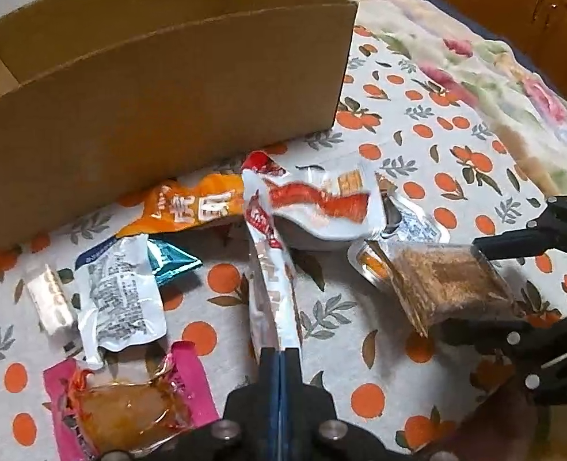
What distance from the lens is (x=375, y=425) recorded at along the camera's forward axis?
0.174 meters

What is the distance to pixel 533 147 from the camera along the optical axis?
0.370 meters

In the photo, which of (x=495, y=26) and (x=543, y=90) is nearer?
(x=543, y=90)

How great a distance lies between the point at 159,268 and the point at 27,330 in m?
0.110

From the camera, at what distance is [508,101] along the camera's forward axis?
447mm

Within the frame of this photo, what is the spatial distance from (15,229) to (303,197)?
0.693ft

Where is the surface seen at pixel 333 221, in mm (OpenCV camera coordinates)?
(29, -5, 205)

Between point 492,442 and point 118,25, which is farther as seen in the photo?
point 118,25

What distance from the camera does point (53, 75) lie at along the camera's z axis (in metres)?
0.147

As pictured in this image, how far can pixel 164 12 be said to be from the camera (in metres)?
0.349

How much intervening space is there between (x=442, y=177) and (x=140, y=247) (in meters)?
0.253

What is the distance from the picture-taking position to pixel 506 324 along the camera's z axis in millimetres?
153

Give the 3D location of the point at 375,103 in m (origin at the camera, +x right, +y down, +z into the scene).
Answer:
(0.097, -0.137, 0.351)

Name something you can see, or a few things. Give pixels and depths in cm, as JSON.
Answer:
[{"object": "grey-printed sachet", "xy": [118, 301], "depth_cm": 18.5}, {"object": "orange packet", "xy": [187, 209], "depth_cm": 22.6}, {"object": "cardboard box", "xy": [147, 117], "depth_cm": 20.7}, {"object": "long white pouch", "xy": [271, 284], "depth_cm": 15.0}, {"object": "orange-print sheet", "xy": [400, 174], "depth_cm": 29.0}, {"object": "pink packet", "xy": [130, 404], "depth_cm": 14.2}]

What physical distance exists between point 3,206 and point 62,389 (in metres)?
0.130

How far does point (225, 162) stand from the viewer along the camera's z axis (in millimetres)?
280

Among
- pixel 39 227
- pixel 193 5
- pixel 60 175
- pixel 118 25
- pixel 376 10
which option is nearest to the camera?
pixel 60 175

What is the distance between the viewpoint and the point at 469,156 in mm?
318
